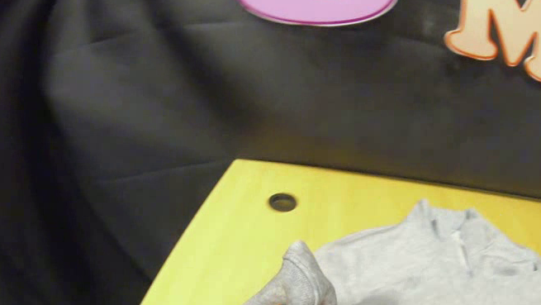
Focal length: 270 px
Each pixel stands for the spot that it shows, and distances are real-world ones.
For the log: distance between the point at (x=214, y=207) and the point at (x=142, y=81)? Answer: My estimate is 31.7 cm.
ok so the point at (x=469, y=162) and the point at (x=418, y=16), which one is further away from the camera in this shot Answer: The point at (x=469, y=162) is deeper.
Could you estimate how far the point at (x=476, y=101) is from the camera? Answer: Estimated at 39.4 cm.
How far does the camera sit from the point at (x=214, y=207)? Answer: 44.5 cm.
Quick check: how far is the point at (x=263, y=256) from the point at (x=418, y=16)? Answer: ~51.8 cm
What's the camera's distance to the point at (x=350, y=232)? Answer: 37.7 cm.
